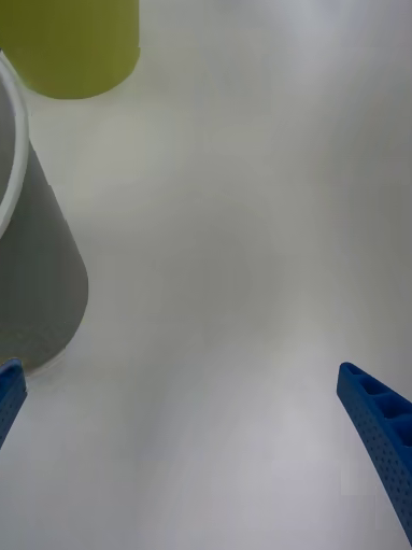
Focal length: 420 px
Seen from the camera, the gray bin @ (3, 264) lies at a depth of 20.0 centimeters.
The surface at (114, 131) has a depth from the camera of 46.7 centimeters.
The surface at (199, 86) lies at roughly 48.9 centimeters from the camera.
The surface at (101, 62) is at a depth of 44.6 centimeters.
